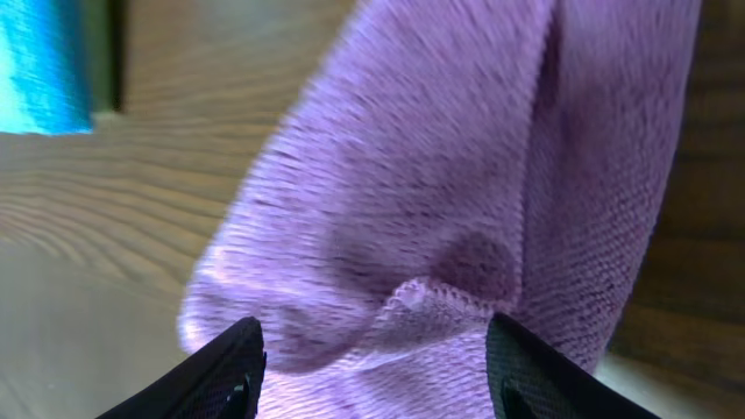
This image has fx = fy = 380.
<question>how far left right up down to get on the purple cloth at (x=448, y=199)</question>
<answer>Right: 2.4cm; up: 2.7cm</answer>
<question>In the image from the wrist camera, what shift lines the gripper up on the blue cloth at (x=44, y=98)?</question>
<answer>Left: 19.0cm; up: 3.9cm</answer>
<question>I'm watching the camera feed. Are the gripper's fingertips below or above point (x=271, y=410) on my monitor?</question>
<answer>Above</answer>
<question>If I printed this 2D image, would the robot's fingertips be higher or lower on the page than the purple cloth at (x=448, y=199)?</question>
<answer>Lower</answer>
